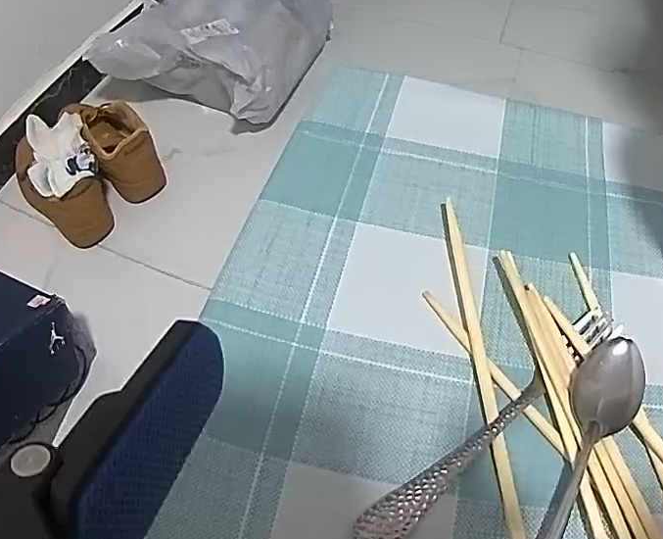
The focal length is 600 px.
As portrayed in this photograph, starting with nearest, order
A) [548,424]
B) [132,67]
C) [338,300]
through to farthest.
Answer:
[548,424], [338,300], [132,67]

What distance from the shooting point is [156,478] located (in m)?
0.091

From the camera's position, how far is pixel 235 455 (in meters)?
0.261

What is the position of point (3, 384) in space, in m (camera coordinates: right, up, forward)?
(-0.352, -0.133, 0.567)

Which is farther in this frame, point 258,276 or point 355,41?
point 355,41

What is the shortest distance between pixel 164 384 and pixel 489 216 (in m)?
0.277

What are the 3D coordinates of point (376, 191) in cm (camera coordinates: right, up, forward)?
(2.6, 4.6, 35.3)

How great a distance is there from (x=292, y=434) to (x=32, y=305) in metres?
0.493

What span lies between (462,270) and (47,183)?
2.264 feet

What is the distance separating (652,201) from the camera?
344 millimetres

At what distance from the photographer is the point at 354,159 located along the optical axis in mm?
367

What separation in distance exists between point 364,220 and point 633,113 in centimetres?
95.6

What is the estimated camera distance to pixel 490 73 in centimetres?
112.4

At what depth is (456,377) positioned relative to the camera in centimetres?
28.4

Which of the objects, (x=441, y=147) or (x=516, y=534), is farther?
(x=441, y=147)

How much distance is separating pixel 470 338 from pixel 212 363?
0.656 ft

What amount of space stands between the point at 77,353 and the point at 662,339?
25.53 inches

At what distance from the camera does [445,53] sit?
1.163m

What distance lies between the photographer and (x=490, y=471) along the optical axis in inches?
10.04

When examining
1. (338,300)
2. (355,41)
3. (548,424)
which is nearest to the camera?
(548,424)

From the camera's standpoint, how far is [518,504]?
242mm

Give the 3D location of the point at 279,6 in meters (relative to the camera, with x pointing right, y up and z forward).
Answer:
(-0.111, 0.472, 1.034)
